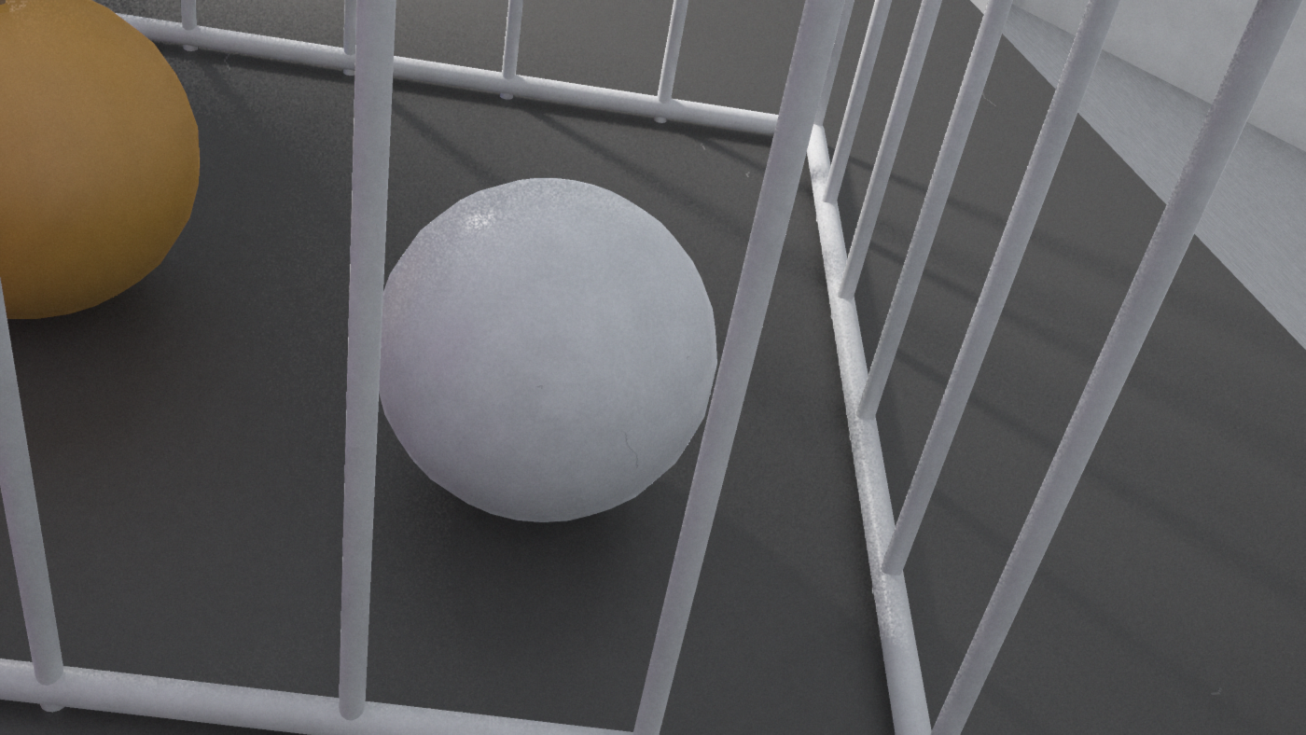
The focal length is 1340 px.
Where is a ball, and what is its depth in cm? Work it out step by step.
Location: (546, 350)
Edge pixels: (541, 522), (556, 178)
Size in pixels = √((556 - 541)² + (522 - 178)²) = 344 px
Real size ≈ 6.1 cm
Distance = focal length × real size / size in pixels = 1340 × 6.1 / 344 = 23.8 cm
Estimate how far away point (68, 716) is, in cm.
21.0
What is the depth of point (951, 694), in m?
0.206
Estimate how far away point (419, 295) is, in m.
0.228
